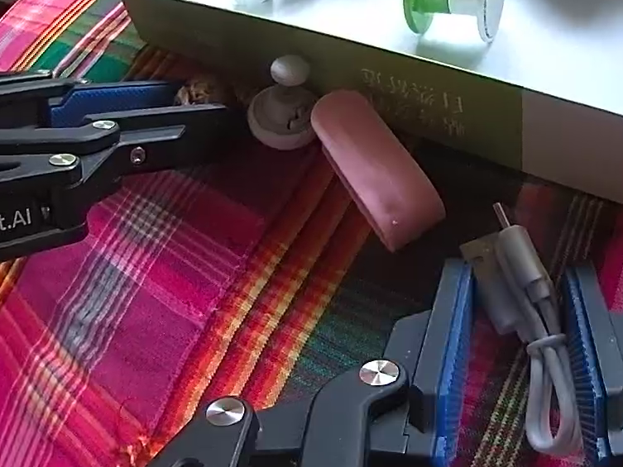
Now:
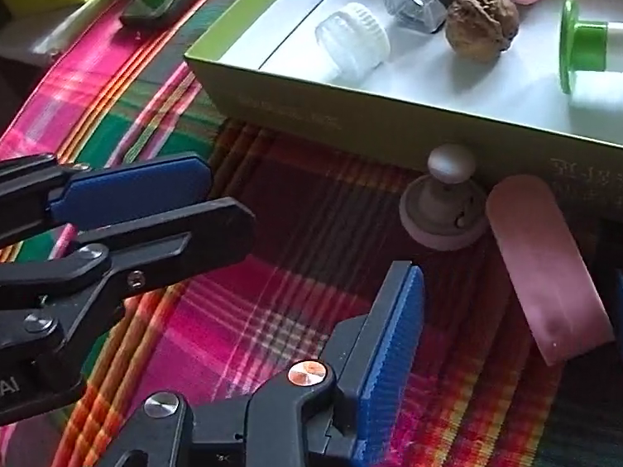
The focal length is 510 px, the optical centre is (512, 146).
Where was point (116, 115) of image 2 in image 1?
[61, 41]
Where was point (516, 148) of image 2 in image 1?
[337, 59]
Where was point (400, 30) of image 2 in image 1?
out of view
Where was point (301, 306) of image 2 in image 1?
[163, 192]
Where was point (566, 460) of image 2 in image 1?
[336, 343]
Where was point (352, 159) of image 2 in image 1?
[232, 78]
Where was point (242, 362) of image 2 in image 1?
[110, 236]
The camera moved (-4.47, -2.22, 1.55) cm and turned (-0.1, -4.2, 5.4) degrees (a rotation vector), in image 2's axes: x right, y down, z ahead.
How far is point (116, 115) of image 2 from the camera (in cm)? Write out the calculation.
In image 1: (61, 41)
Lens distortion: too large to triangulate
Estimated depth ≈ 21.9 cm
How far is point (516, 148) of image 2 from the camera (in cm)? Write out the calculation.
In image 1: (337, 59)
Lens distortion: too large to triangulate
Estimated depth ≈ 13.2 cm
